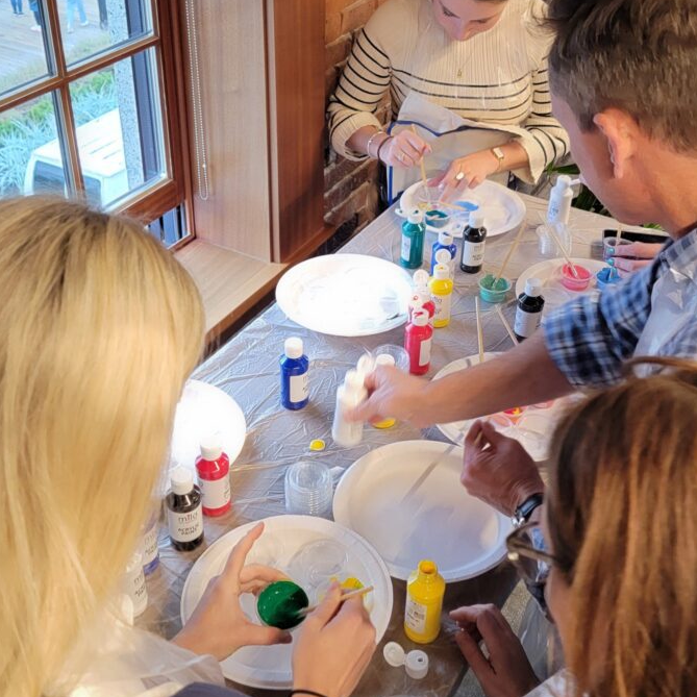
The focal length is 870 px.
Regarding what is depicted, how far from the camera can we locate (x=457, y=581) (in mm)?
1348

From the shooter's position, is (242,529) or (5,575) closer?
(5,575)

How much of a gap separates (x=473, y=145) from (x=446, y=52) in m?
0.28

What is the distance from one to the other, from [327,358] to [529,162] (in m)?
1.06

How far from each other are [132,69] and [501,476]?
145 cm

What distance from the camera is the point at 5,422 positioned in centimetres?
80

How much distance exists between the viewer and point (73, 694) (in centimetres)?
86

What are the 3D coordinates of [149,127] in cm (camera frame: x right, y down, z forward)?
(-53, -59, 229)

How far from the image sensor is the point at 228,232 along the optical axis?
8.34ft

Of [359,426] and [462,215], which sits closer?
[359,426]

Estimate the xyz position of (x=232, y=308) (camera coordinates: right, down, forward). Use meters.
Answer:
(-0.32, -0.11, 2.40)

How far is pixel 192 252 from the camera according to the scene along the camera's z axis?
8.39 ft

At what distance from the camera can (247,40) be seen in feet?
7.01

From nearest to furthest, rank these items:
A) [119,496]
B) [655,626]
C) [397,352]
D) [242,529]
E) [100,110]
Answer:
1. [655,626]
2. [119,496]
3. [242,529]
4. [397,352]
5. [100,110]

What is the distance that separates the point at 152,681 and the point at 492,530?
2.18 ft

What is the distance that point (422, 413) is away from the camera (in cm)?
152

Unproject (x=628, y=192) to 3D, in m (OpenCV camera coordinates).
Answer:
(0.38, -0.21, 1.16)

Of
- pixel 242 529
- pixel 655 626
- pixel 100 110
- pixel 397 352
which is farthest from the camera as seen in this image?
pixel 100 110

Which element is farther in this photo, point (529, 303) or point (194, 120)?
point (194, 120)

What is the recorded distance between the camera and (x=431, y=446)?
155 cm

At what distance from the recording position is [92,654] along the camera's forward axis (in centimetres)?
90

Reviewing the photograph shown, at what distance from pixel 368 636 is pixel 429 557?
0.23 m

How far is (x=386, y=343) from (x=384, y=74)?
1.04 meters
